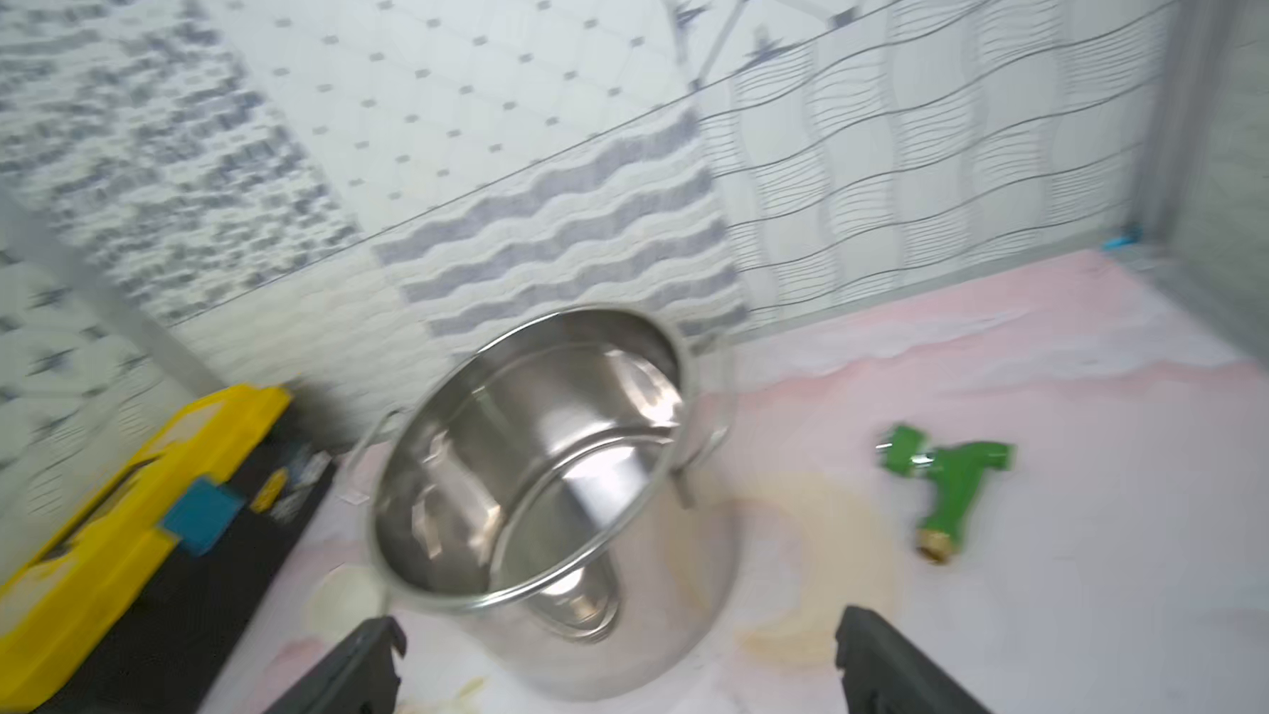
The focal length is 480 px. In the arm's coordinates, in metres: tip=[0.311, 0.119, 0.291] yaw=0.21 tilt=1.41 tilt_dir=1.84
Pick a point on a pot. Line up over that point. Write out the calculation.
Pot: pixel (676, 613)
Spot straight below the gripper: below the image
Offset right in the image ≈ -0.043 m
Offset up in the image ≈ 0.123 m
Image right, in the arm's axes = (cos(yaw), sin(yaw)) = (cos(0.21), sin(0.21)) = (0.978, 0.208)
Image up, in the arm's axes = (-sin(yaw), cos(yaw)) = (-0.208, 0.978)
Move = offset right * image right + offset up * image up = -0.043 * (0.978, 0.208) + 0.123 * (-0.208, 0.978) = (-0.068, 0.111) m
New position = tip + move = (0.311, 0.119) + (-0.068, 0.111) = (0.243, 0.230) m
Length of the move = sqrt((-0.068)^2 + 0.111^2) = 0.130 m
Lined up before the move (within 0.02 m)? 0.130 >= 0.02, so no
